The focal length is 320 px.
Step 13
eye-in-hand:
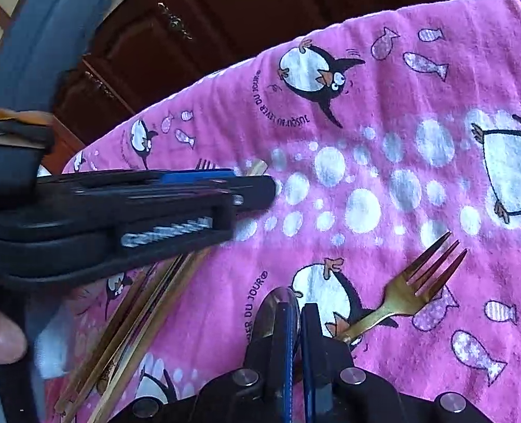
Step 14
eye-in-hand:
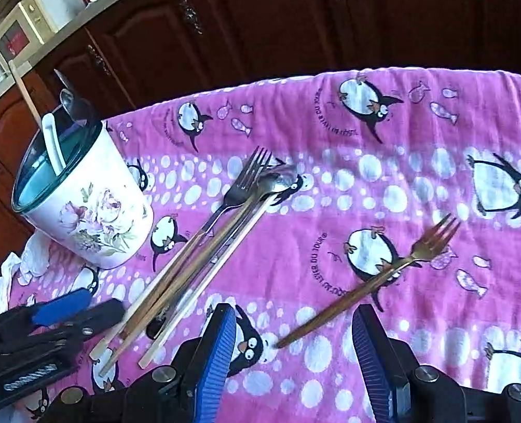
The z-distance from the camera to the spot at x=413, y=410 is 2.3 inches.
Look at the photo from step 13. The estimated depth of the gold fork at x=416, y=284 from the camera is 4.5 inches.
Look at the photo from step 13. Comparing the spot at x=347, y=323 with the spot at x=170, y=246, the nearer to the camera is the spot at x=170, y=246.
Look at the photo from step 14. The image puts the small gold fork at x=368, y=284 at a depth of 7.4 inches.
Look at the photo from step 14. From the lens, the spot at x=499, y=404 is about 2.1 inches away.
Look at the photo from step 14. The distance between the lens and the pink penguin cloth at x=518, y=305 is 5.4 inches.
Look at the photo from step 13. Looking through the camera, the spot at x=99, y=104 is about 41.0 inches away.
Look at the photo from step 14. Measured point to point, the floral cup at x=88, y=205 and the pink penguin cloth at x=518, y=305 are 12.7 inches apart.
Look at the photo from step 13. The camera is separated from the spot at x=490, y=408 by 2.7 inches.
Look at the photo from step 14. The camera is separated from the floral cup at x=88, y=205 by 9.6 inches.
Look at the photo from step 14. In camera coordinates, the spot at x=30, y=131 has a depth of 40.0 inches.
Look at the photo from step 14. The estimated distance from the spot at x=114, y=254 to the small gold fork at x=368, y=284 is 9.2 inches.
